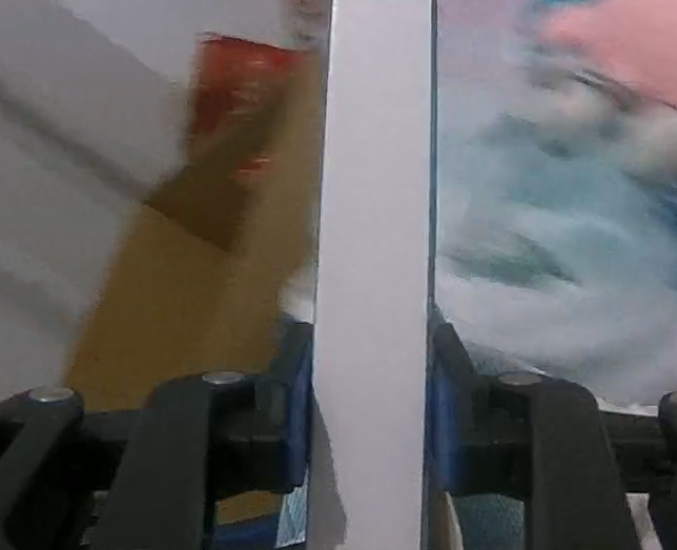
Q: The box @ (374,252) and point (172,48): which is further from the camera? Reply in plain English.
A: That's point (172,48).
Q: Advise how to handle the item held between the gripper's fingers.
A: Keep a gentle, even grip on both sides so it isn't crushed or dropped.
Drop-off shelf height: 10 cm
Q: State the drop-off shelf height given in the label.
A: The drop-off shelf height is 10 cm.
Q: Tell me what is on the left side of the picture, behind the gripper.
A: It is a tan, cardboard-like object with something red near its top.
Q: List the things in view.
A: Gripper fingers, white box-like item, tan cardboard-like item, red item, blurry multicolored material
